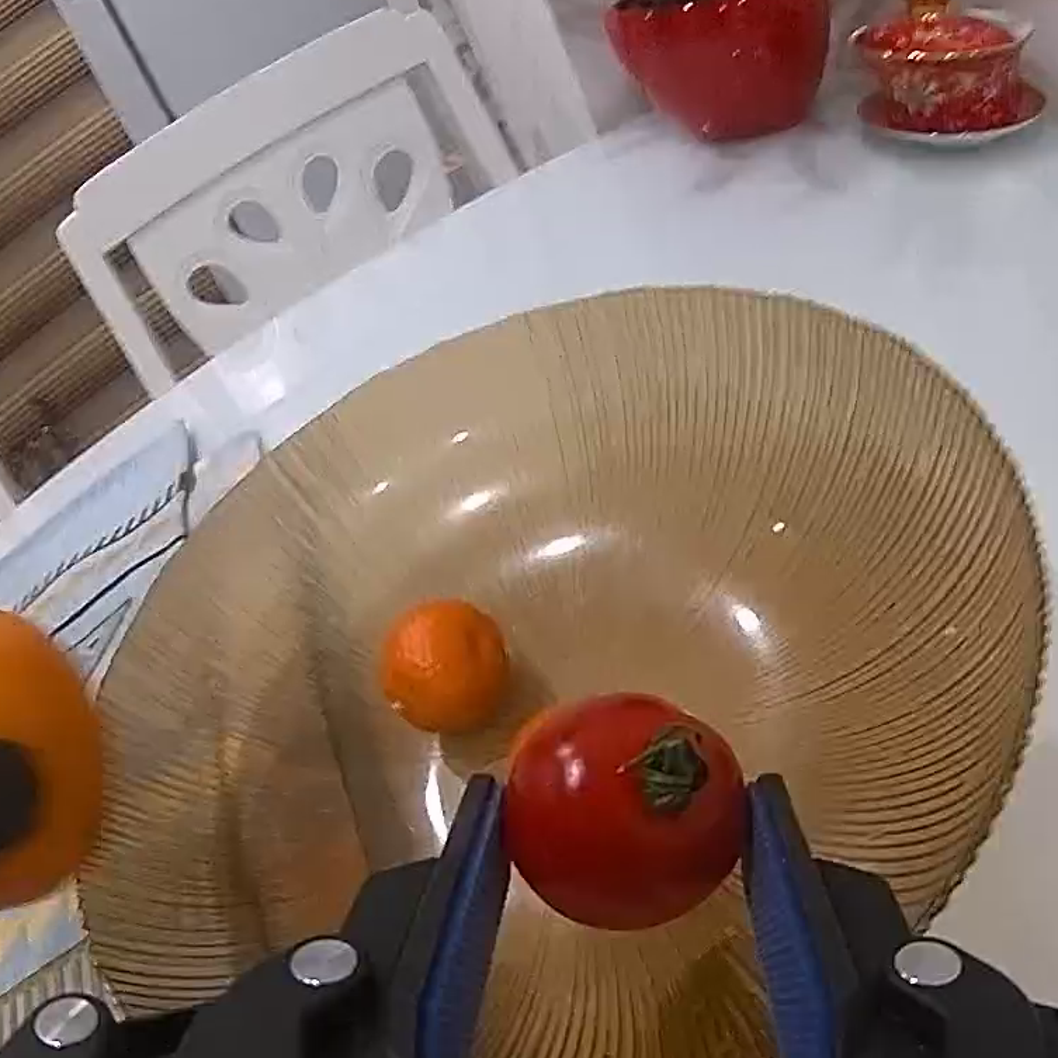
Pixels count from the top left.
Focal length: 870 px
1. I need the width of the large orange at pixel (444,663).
40mm
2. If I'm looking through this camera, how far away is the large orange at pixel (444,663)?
258mm
